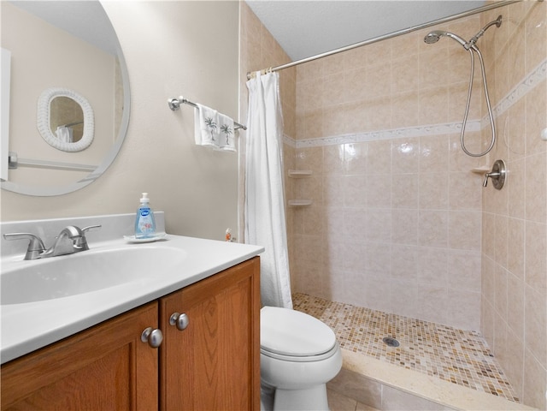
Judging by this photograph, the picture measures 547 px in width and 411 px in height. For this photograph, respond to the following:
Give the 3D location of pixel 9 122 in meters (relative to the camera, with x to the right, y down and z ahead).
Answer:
(-0.72, -0.23, 0.64)

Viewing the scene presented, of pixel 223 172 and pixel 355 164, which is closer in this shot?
pixel 223 172

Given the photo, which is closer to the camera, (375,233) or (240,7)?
(240,7)

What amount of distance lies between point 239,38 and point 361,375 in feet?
6.80

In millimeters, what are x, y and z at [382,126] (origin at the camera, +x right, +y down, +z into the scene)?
(897, -651, 1929)

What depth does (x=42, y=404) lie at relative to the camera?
0.31m

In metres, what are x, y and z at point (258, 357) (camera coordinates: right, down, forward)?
(-0.05, 0.48, 0.75)

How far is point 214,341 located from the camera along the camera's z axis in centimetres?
58

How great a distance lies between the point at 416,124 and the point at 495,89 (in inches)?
18.2

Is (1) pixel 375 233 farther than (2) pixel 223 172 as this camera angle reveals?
Yes

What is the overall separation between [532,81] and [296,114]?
5.27 ft

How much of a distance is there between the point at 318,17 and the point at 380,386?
7.52ft

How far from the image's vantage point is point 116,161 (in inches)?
34.9

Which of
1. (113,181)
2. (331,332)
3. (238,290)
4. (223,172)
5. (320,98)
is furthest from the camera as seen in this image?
(320,98)

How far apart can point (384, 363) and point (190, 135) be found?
61.6 inches

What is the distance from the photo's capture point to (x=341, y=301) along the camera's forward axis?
6.93ft

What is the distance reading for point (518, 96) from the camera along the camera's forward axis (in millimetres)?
1156

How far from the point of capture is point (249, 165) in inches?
59.2

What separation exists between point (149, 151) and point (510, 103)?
5.97ft

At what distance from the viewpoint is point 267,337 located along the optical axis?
1013 mm

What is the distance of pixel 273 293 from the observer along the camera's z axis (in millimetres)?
1425

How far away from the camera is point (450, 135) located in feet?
5.66

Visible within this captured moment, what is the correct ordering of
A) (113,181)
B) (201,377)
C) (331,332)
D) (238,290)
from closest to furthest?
(201,377), (238,290), (113,181), (331,332)
